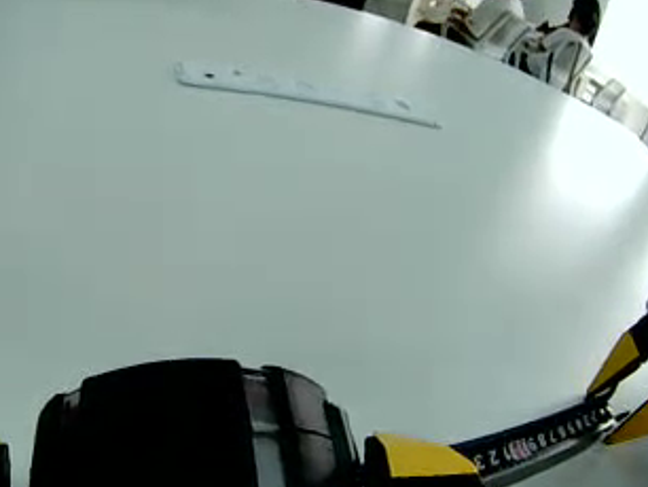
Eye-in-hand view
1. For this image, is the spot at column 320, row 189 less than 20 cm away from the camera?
no
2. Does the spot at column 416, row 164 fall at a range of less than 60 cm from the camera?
yes
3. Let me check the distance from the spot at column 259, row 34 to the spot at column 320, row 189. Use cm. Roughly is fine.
36 cm
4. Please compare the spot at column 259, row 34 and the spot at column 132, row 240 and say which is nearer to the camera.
the spot at column 132, row 240
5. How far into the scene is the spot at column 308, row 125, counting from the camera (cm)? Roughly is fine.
39 cm
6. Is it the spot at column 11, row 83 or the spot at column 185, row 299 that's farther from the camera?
the spot at column 11, row 83
